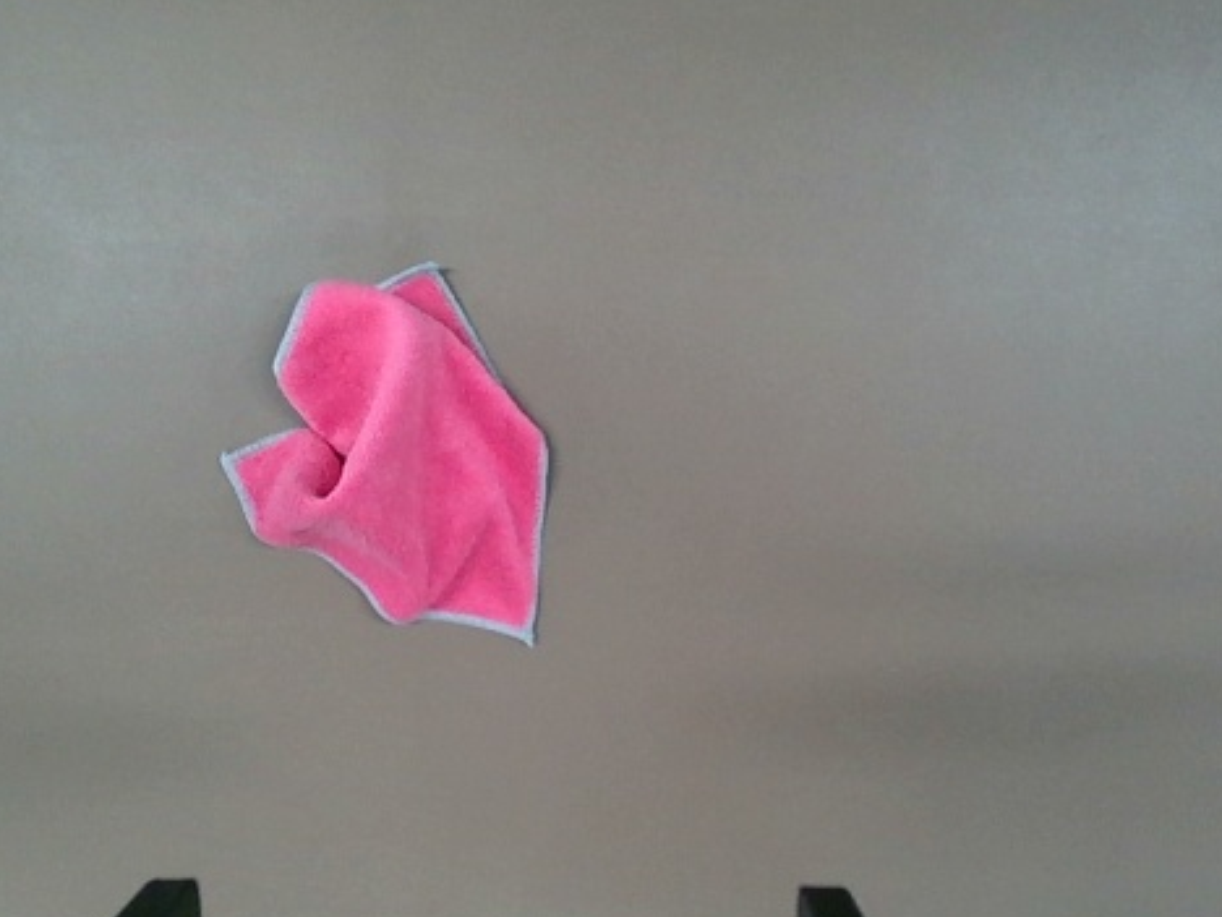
For the towel, the width is 15.8 cm.
From the look of it, the towel is 54.4 cm from the camera.
